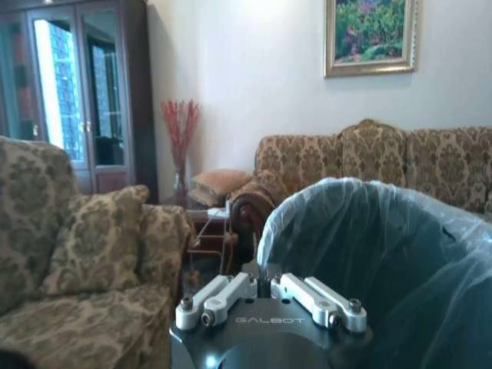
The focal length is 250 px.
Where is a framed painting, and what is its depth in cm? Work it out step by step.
Position in the image: (371, 34)
Endpoints: (325, 38), (415, 38)
Span in the image = 415 - 325 = 90 px
Physical span ~ 79.3 cm
Distance from the camera = focal length * physical span / span in the image = 250 * 79.3 / 90 = 220.3 cm
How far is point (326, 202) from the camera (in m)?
0.270
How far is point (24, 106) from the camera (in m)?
2.591
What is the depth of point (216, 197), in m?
2.074
